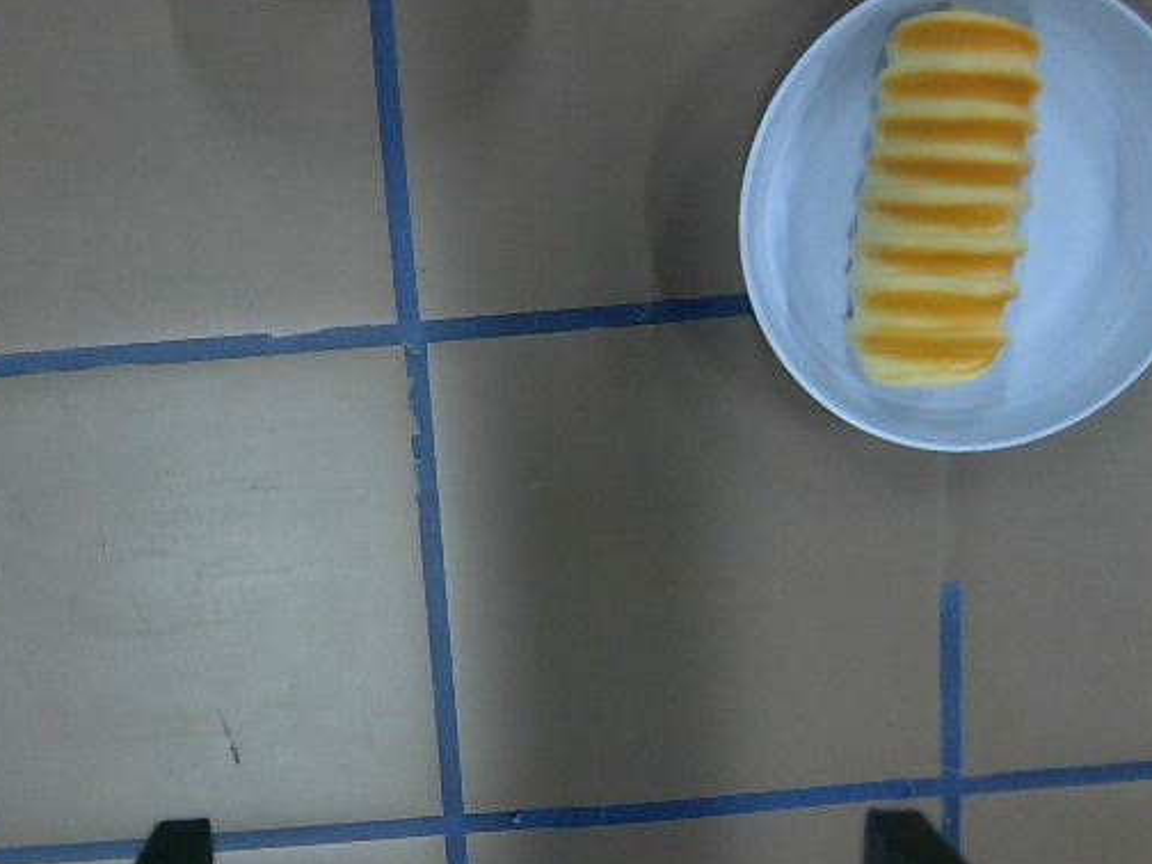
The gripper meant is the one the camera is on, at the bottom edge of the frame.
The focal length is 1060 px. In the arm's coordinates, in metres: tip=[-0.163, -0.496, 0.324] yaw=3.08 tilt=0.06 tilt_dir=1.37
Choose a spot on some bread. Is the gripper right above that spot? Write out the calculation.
Bread: at (945, 197)
Where the gripper would land: (482, 462)
Offset right in the picture ≈ 0.184 m
Offset up in the picture ≈ 0.113 m
Picture right, in the arm's axes = (cos(yaw), sin(yaw)) = (cos(3.08), sin(3.08)) = (-0.998, 0.062)
Picture up, in the arm's axes = (-sin(yaw), cos(yaw)) = (-0.062, -0.998)
Move = offset right · picture right + offset up · picture up = 0.184 · (-0.998, 0.062) + 0.113 · (-0.062, -0.998) = (-0.191, -0.101) m
Target = tip + move = (-0.163, -0.496) + (-0.191, -0.101) = (-0.354, -0.597) m
Distance to move = √((-0.191)² + (-0.101)²) = 0.216 m
Lined up (within 0.02 m)? 0.216 ≥ 0.02, so no
